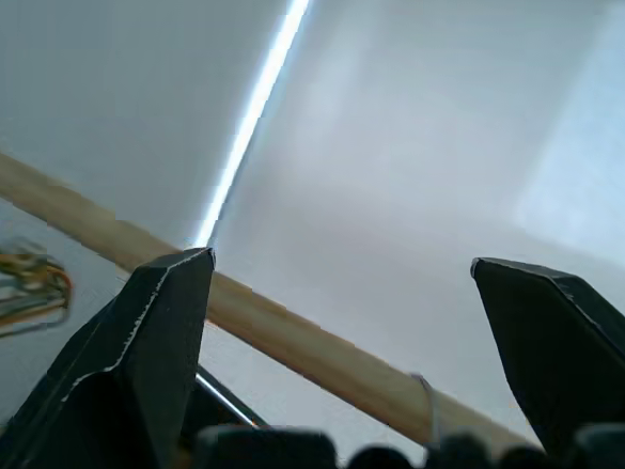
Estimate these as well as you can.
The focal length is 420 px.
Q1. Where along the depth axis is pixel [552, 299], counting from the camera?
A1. 2.9 in from the camera.

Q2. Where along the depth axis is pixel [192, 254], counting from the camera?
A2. 3.8 in from the camera.

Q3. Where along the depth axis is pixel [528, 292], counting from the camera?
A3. 3.2 in from the camera.

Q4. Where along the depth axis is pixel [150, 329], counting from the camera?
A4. 2.6 in from the camera.

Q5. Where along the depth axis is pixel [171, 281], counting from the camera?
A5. 3.0 in from the camera.

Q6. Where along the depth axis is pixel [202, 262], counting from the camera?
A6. 4.0 in from the camera.

